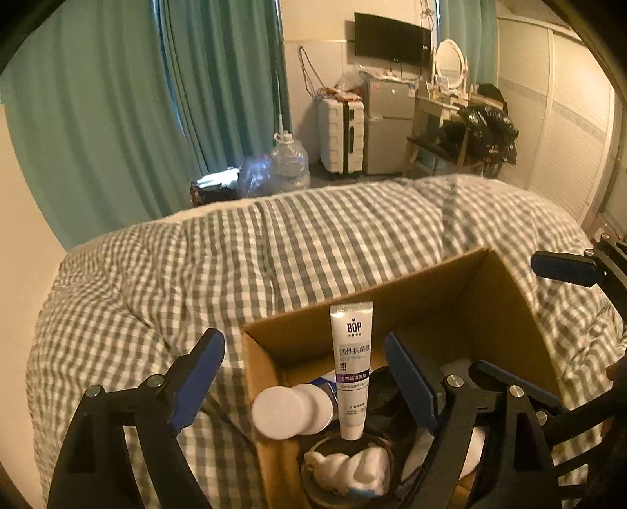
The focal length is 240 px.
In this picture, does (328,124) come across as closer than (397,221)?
No

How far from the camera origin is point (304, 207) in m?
0.380

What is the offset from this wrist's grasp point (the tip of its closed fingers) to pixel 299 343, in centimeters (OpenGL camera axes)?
(-0.4, -3.3, -7.1)

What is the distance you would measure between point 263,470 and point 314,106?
2.096 m

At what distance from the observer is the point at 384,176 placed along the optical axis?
173.2cm

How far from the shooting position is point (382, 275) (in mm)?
273

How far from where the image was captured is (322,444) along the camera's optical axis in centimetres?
16.9

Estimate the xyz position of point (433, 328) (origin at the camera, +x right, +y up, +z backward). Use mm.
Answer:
(141, -69, -230)

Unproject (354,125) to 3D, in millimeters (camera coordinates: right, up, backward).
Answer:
(347, 979, -1459)

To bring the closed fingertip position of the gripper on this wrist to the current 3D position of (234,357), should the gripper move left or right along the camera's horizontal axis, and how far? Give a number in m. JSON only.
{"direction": "left", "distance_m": 0.073}

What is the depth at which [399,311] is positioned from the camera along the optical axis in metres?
0.202

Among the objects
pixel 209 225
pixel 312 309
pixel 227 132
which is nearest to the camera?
pixel 312 309

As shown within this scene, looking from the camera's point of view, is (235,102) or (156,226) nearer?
(156,226)

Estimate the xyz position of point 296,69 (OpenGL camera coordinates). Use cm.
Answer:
(-6.3, 152.5, -141.6)

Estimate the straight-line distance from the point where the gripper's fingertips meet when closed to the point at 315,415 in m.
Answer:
0.069

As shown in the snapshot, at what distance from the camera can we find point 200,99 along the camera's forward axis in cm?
150.8

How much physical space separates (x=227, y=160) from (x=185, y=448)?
7.459 ft

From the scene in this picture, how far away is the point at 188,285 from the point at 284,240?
144 mm

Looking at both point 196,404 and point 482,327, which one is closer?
point 196,404

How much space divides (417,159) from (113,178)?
6.465 feet

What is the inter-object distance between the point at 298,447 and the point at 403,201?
36.5 cm

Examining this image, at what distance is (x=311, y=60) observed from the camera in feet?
4.474

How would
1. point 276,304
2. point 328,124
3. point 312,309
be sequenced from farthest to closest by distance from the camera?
point 328,124, point 276,304, point 312,309

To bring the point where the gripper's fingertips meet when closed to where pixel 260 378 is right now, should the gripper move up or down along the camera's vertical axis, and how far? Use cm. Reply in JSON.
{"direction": "down", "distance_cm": 4.6}

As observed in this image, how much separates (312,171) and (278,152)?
500 mm

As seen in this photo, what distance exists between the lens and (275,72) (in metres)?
1.465

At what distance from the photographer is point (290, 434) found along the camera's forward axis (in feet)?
0.370
